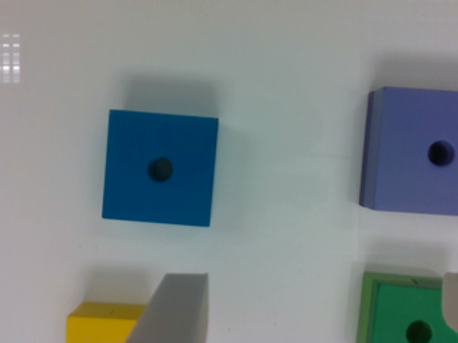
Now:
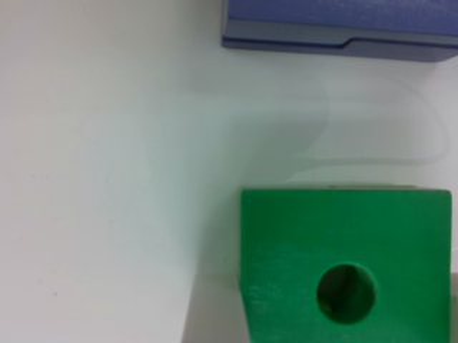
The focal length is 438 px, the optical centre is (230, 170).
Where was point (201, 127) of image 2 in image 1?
[346, 245]
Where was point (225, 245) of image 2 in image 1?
[356, 303]
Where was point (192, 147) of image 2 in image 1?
[342, 254]
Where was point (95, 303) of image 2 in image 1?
[293, 328]
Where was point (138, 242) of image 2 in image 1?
[314, 299]
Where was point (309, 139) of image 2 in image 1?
[401, 252]
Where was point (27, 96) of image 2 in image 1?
[265, 228]
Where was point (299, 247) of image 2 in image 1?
[401, 313]
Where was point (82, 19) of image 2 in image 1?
[291, 192]
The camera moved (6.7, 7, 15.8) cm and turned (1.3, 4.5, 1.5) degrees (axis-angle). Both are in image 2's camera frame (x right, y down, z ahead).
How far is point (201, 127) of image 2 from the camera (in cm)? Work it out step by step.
Match in image 1: (346, 245)
Lens distortion: small
Without the rotation = (346, 245) rotated by (-1.3, -4.5, -1.5) degrees = (312, 251)
Parallax in y = 251 - 127 = 124 px
Pixels from centre = 251 - 170 = 81 px
Depth = (focal length * move down - pixels from centre * move ahead) / parallax = (438 * 7 - 81 * 15.8) / 124 = (3066 - 1279.8) / 124 = 1786.2 / 124 = 14.4 cm
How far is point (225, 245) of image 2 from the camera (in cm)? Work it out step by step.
Match in image 1: (356, 303)
Lens distortion: small
Without the rotation = (356, 303) rotated by (-1.3, -4.5, -1.5) degrees = (324, 308)
Parallax in x = 324 - 225 = 99 px
Pixels from centre = 324 - 230 = 94 px
Depth = (focal length * move right - pixels from centre * move ahead) / parallax = (438 * 6.7 - 94 * 15.8) / 99 = (2934.6 - 1485.2) / 99 = 1449.4 / 99 = 14.6 cm
